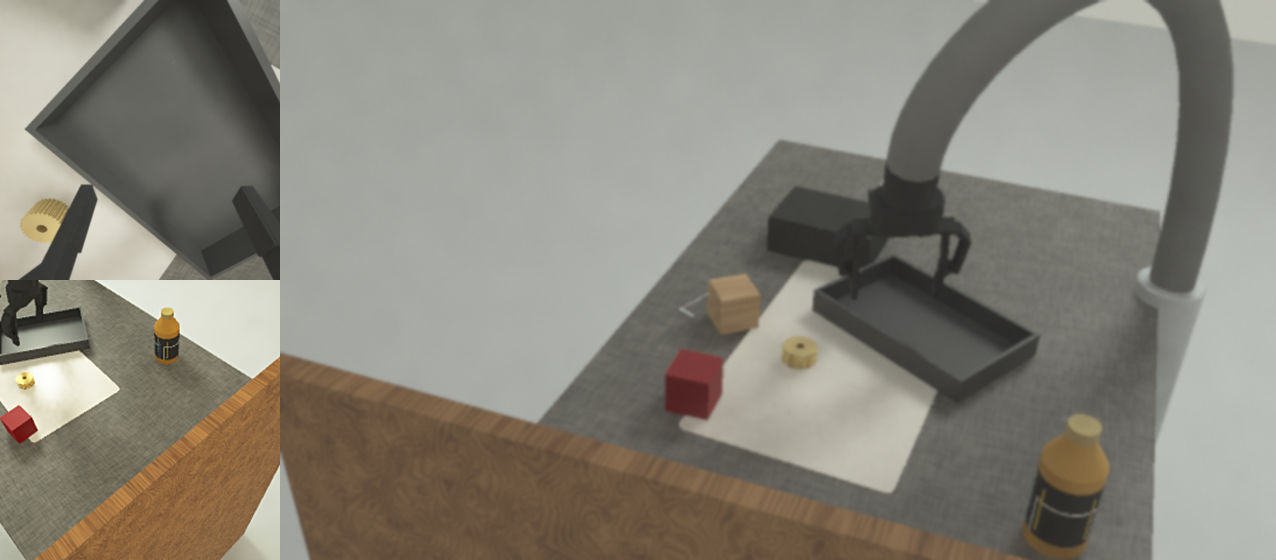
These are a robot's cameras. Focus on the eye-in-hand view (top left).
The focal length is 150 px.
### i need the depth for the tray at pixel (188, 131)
13.5 centimetres

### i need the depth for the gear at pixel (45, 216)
14.8 centimetres

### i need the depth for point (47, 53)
11.8 centimetres

